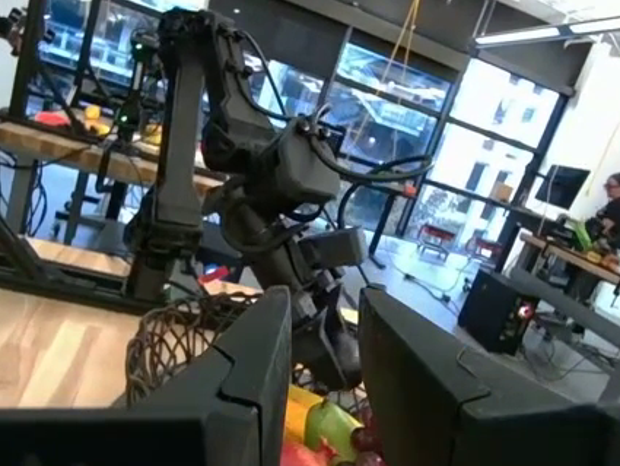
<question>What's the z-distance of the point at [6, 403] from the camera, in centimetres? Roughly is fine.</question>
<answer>40</answer>
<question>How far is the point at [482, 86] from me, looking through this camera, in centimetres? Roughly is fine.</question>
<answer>477</answer>
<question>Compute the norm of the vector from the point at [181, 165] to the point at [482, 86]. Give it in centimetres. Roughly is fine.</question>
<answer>476</answer>
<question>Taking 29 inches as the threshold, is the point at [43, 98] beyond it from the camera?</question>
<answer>Yes</answer>
